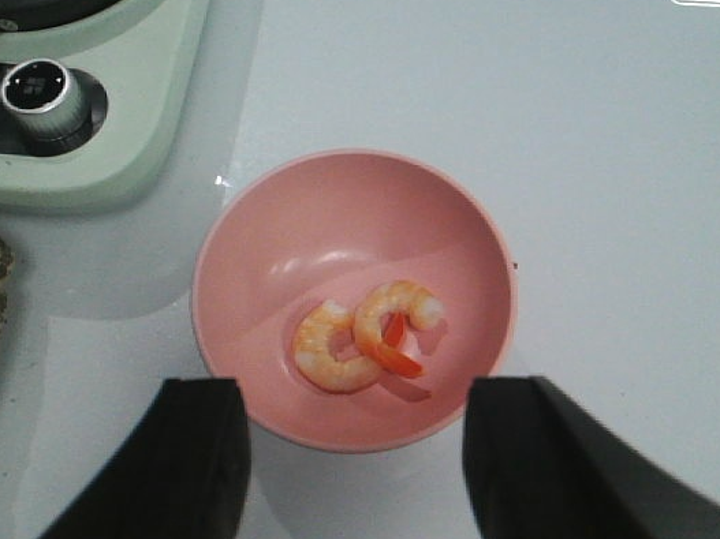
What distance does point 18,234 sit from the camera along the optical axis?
35.7 cm

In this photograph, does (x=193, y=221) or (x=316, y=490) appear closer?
(x=316, y=490)

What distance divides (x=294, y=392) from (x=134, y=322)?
94mm

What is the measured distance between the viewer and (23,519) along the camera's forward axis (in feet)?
0.988

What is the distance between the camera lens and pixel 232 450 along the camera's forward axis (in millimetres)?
103

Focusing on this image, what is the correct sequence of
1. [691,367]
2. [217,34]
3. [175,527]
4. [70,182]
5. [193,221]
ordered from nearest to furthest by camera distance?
[175,527] → [70,182] → [691,367] → [193,221] → [217,34]

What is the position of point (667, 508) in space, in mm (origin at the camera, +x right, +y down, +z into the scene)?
(34, 27, 78)

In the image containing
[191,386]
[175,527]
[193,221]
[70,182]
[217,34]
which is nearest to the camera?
[175,527]

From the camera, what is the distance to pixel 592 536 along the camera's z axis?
0.082 meters

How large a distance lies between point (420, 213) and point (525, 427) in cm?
22.9

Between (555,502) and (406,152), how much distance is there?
0.307m

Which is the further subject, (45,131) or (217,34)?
(217,34)

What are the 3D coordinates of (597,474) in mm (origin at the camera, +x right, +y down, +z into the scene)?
(29, 25, 85)

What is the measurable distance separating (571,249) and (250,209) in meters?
0.168

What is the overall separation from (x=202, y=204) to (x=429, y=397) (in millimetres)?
162

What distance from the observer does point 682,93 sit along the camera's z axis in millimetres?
392

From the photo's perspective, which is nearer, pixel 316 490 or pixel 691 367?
pixel 316 490

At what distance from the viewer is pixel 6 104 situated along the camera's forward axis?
0.295 meters

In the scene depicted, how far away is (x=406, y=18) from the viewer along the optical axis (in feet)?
1.367

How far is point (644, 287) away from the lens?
1.132ft

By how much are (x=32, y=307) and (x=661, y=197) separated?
33.4cm

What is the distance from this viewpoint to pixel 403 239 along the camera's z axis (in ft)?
1.095

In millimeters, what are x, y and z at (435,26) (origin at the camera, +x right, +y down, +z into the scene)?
(46, -150, 414)
